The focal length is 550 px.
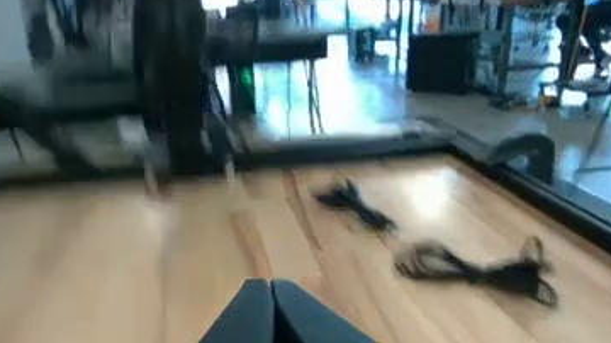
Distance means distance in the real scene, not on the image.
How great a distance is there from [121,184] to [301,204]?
25.0 centimetres

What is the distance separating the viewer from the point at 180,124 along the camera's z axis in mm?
716

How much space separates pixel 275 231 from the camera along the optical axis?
567 millimetres

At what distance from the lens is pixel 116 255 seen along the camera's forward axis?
51.8cm

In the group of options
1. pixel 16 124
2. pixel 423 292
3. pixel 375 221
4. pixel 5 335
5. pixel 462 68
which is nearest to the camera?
pixel 5 335

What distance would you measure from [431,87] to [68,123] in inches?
148.46

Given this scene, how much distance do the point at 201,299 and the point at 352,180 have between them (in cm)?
31.2

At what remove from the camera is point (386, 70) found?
493.0cm

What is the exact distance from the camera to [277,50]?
1.11 m

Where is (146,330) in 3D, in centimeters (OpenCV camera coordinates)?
(-12.1, 12.1, 40.1)

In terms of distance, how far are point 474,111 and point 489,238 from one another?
137.96 inches

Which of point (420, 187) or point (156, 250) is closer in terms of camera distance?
point (156, 250)

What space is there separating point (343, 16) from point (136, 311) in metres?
4.29

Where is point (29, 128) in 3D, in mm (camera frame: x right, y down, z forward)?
(-374, -60, 707)

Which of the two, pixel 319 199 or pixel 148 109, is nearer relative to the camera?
pixel 319 199

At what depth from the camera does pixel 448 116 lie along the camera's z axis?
147.93 inches

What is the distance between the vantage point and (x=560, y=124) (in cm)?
370.3

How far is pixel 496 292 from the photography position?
17.94 inches

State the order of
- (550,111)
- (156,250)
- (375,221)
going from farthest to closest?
(550,111) → (375,221) → (156,250)

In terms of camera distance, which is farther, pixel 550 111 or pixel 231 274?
pixel 550 111

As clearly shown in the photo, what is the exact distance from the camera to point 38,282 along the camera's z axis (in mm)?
467

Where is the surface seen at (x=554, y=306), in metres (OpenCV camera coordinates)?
(0.184, 0.102, 0.438)

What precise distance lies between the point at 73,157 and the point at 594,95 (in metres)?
3.90
